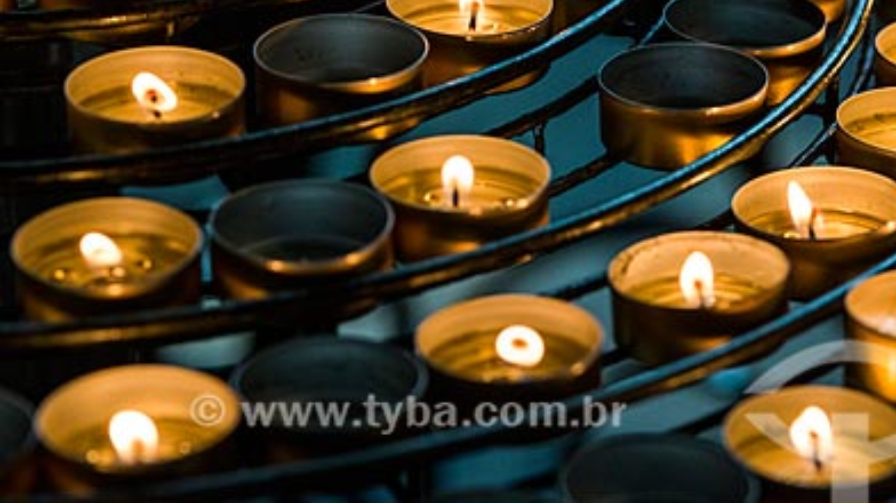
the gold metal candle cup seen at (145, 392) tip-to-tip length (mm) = 39
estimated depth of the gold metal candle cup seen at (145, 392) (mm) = 610
